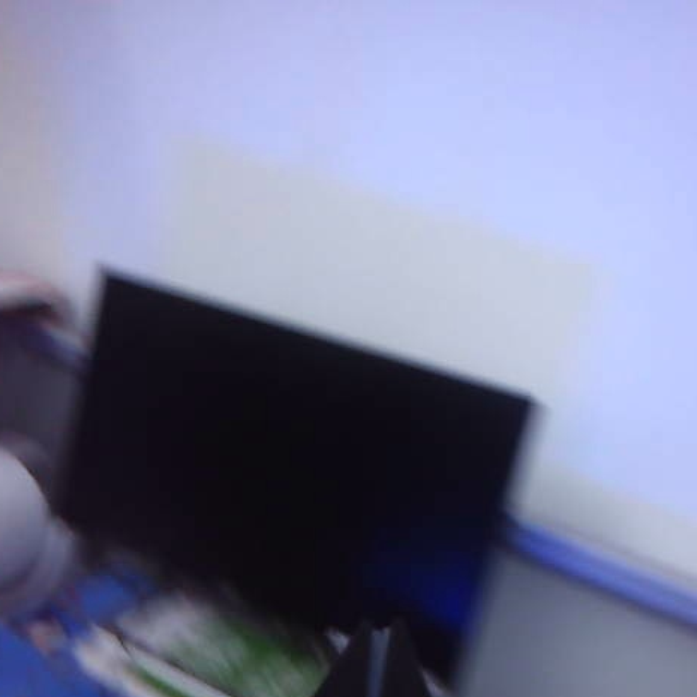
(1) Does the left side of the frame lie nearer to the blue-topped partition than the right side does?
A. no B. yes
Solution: A
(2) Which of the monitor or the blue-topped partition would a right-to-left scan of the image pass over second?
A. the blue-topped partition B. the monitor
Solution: B
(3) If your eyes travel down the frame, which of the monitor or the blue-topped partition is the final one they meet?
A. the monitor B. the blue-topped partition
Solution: B
